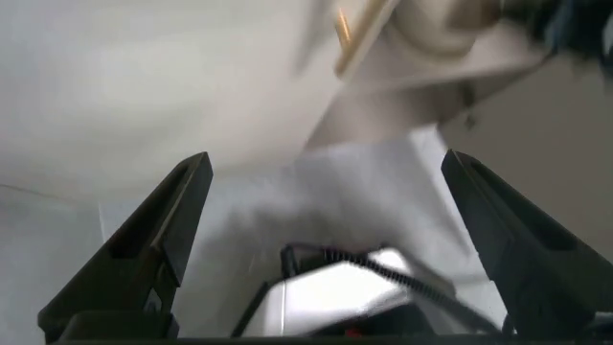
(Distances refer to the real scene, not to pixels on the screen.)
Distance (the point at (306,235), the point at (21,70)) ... 65 cm
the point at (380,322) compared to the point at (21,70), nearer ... the point at (21,70)
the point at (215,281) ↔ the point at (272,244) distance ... 15 cm
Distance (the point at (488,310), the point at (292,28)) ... 91 cm
